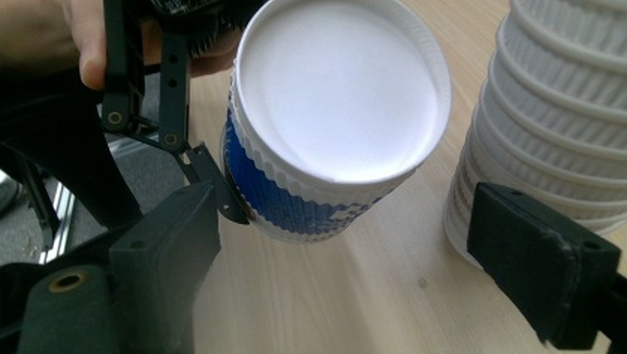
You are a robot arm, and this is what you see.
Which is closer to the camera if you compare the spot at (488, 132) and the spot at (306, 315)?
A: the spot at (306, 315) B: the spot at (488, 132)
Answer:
B
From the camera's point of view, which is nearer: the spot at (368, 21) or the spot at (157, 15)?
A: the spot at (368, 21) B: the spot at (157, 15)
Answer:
A
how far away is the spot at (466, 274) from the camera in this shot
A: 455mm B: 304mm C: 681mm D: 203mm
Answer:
D
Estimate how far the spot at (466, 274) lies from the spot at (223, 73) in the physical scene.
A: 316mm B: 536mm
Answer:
A
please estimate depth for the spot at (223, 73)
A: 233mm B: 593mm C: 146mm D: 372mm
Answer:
D
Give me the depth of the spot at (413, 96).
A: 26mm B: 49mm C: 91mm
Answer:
C
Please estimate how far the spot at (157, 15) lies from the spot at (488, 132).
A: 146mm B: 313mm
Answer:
A
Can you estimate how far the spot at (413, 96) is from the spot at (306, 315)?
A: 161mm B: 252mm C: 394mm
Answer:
A
